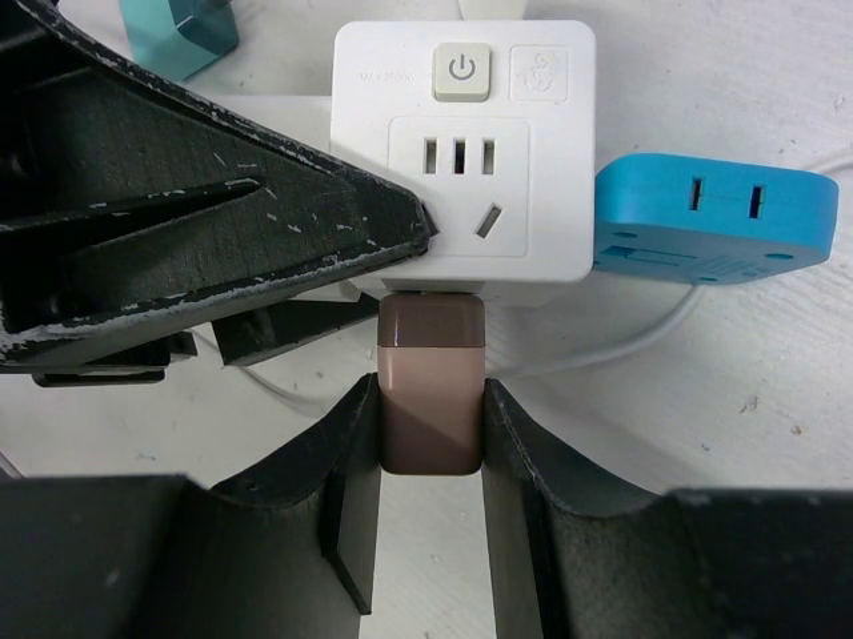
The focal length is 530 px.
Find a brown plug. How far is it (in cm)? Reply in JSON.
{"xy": [429, 386], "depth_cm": 12.6}
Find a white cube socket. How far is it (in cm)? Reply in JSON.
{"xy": [460, 160], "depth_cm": 11.5}
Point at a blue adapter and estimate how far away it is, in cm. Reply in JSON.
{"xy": [713, 220], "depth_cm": 11.4}
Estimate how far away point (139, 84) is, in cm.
10.2
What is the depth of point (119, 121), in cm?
10.5
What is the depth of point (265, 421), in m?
0.255
